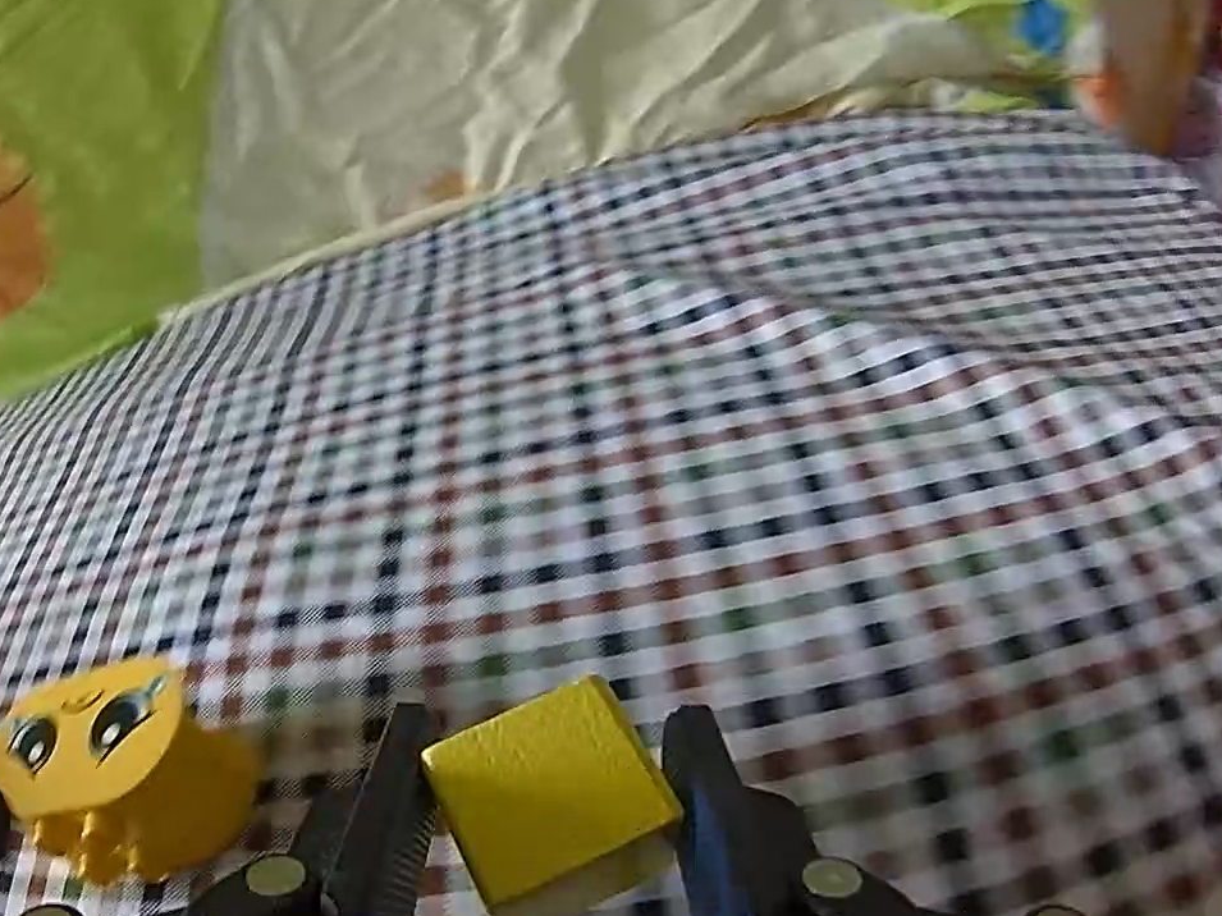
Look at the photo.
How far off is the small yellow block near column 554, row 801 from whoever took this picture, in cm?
It's 10cm away.

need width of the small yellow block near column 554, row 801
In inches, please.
Looks like 1in.

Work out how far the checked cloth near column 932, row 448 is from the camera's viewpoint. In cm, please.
The depth is 18cm.

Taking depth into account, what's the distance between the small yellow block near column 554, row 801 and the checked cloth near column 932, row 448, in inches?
~6in

